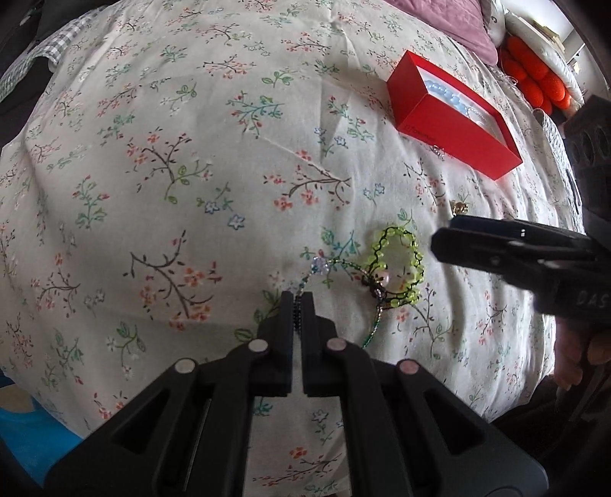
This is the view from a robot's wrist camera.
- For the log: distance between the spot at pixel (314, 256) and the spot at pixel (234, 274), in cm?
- The Euclidean distance from the spot at pixel (314, 256) to the spot at pixel (234, 274) measures 4.9 cm.
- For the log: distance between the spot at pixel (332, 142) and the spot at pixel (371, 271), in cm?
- The Euclidean distance from the spot at pixel (332, 142) to the spot at pixel (371, 271) measures 10.0 cm.
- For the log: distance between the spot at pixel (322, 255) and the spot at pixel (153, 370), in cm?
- The Euclidean distance from the spot at pixel (322, 255) to the spot at pixel (153, 370) measures 12.6 cm.
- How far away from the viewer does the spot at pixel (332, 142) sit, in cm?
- Along the camera's viewing axis, the spot at pixel (332, 142) is 16.9 cm out.
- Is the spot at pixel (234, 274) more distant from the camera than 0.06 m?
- yep
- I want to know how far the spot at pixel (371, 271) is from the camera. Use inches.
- The camera sees the spot at pixel (371, 271) at a depth of 5.8 in.
